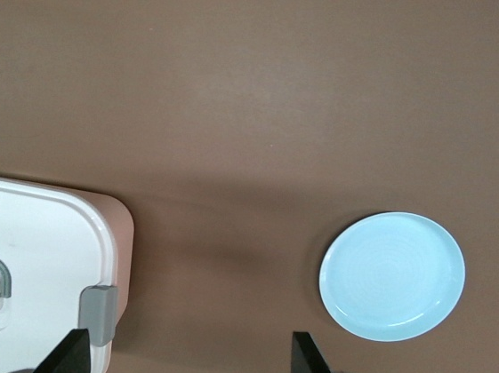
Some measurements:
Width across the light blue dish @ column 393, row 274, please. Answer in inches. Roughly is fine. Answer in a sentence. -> The width across the light blue dish @ column 393, row 274 works out to 7in.
